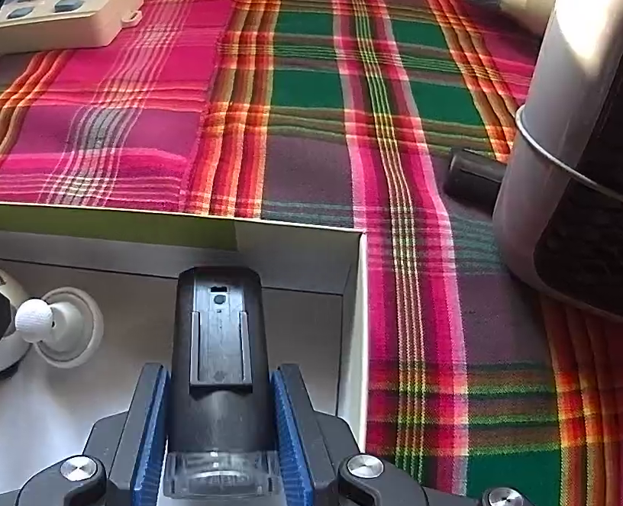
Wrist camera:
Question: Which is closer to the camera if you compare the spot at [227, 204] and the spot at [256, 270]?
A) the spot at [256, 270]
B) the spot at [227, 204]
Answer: A

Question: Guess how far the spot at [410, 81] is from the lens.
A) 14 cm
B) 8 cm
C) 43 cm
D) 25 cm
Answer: D

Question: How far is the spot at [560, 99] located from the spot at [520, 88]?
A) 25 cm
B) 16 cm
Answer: B

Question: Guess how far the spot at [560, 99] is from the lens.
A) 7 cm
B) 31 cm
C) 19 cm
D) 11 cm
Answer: D

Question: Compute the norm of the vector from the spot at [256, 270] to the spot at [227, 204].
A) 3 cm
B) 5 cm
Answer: B

